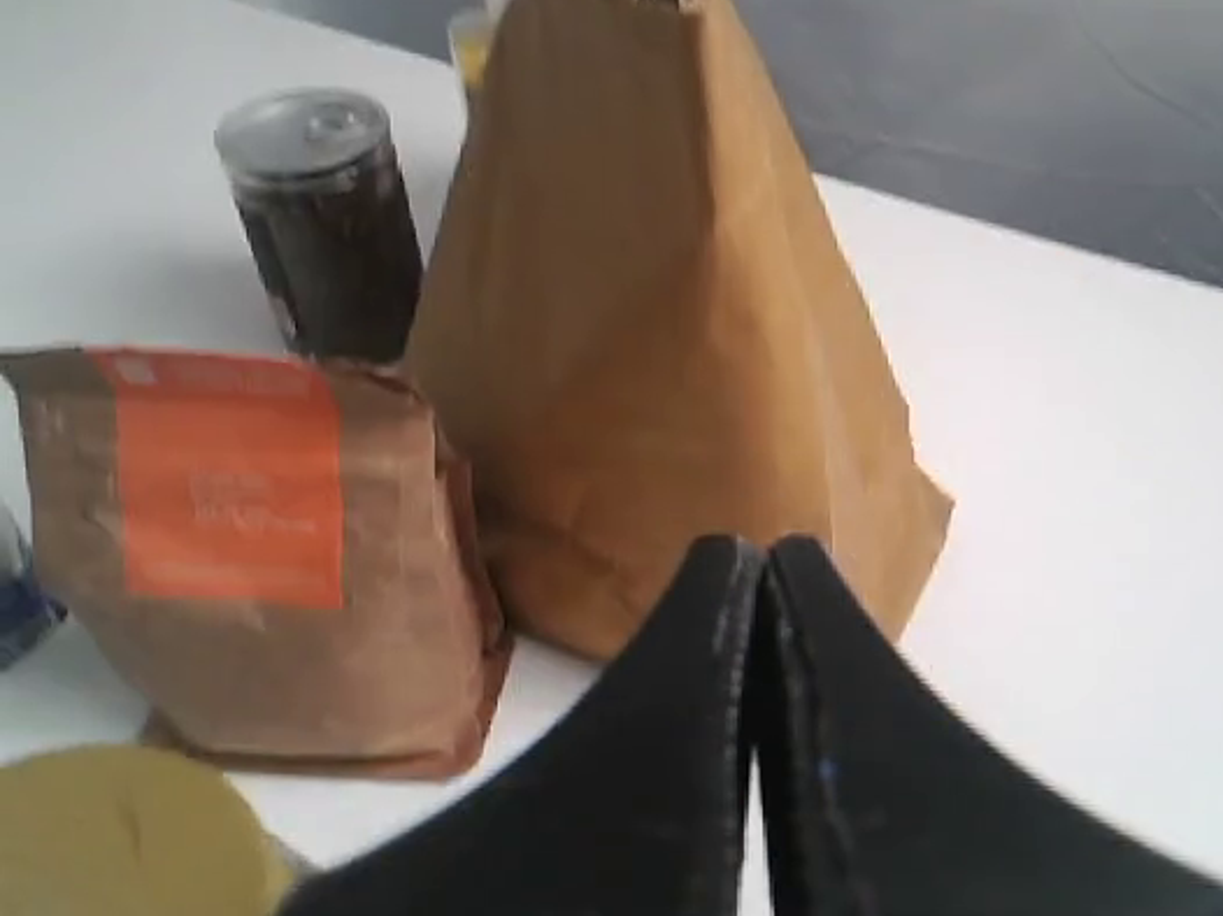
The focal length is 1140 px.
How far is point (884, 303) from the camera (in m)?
0.635
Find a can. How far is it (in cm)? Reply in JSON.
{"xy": [308, 154], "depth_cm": 50.5}
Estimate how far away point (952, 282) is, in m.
0.651
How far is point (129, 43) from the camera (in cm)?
85.0
